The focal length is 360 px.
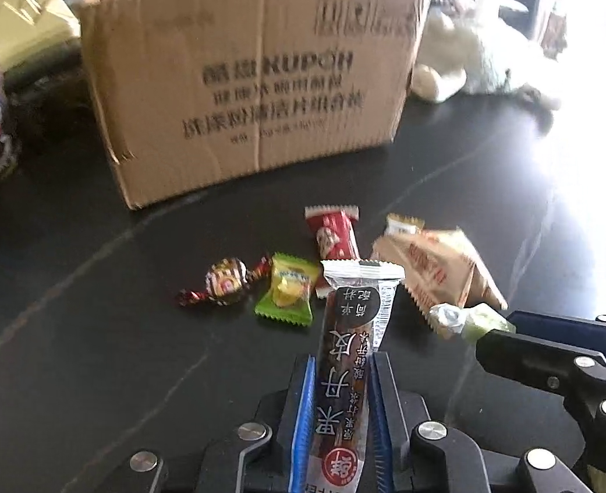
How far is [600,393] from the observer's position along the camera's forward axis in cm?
7.3

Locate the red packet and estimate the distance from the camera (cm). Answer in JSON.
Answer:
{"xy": [335, 233], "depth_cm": 22.1}

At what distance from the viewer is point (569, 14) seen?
2.175m

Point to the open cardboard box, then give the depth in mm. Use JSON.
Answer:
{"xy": [256, 74], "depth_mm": 208}

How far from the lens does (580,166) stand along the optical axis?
36.2 centimetres

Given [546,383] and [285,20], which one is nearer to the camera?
[546,383]

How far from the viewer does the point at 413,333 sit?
20.0 centimetres

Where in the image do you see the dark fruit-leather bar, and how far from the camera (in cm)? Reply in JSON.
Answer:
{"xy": [344, 390], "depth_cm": 11.3}

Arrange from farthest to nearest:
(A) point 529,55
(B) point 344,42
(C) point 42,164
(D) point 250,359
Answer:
(A) point 529,55 → (C) point 42,164 → (B) point 344,42 → (D) point 250,359

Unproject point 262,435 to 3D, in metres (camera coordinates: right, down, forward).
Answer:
(-0.010, 0.044, 0.075)

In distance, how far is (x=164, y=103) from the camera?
19.5 centimetres

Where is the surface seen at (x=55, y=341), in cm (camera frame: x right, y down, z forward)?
(-15.7, 5.5, 17.9)

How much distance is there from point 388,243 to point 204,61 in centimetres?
15.4

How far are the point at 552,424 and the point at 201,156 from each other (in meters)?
0.293

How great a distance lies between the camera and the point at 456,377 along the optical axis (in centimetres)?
18.3

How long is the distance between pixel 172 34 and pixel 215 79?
4.2 cm

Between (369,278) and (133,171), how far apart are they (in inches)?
6.86

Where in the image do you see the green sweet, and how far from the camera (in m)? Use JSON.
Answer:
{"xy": [287, 289], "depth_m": 0.199}

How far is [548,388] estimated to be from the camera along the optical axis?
0.315ft

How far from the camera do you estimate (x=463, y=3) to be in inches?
20.14

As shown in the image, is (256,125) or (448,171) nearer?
(256,125)

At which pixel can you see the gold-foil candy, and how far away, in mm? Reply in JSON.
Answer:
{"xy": [224, 279], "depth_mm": 197}
